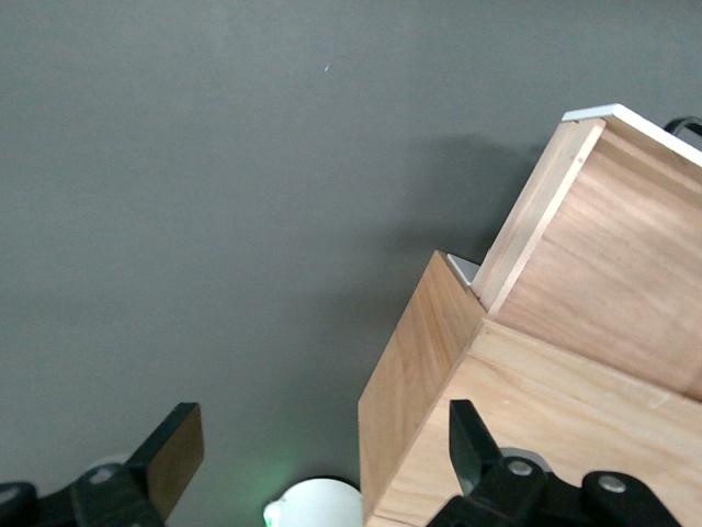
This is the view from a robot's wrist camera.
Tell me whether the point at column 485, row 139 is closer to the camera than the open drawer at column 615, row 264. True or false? False.
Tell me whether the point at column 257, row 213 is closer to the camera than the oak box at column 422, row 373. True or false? False.
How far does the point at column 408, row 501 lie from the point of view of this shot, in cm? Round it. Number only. 41
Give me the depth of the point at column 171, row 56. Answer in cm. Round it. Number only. 47
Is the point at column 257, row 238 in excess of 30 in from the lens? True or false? False.
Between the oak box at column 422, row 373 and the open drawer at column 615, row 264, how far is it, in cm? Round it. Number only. 23
